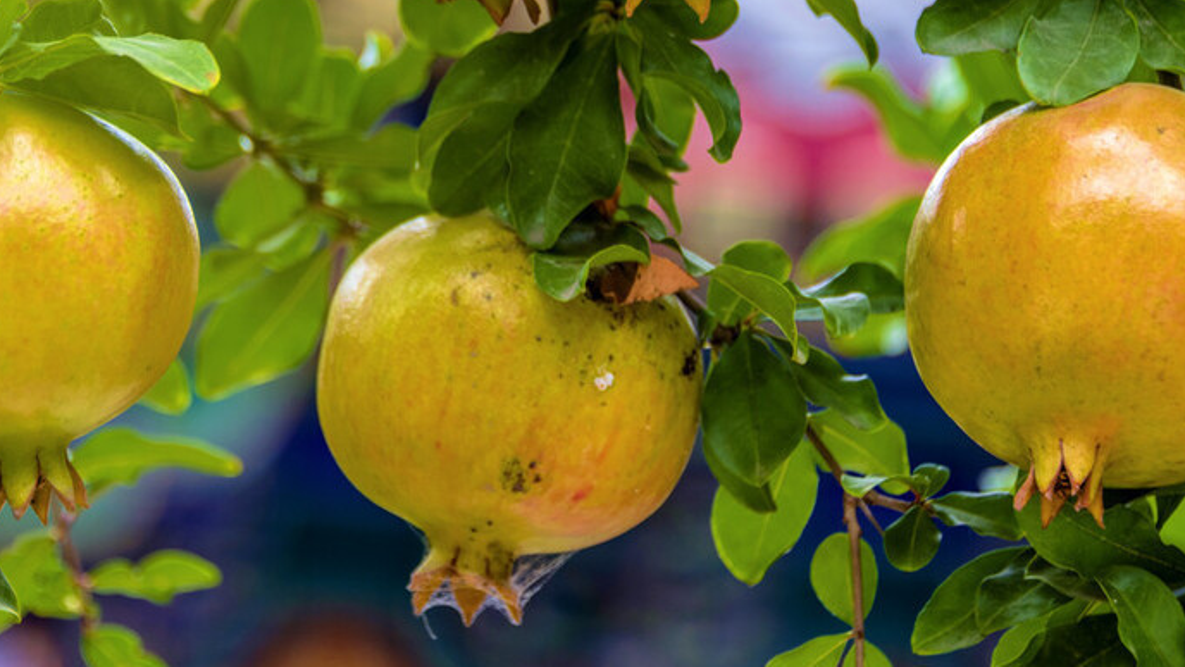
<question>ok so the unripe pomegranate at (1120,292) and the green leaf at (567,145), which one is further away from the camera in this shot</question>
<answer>the green leaf</answer>
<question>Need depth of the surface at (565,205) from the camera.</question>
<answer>601 millimetres</answer>
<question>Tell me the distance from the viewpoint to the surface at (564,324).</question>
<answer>595 millimetres</answer>
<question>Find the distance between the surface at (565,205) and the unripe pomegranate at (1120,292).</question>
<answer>127 millimetres</answer>
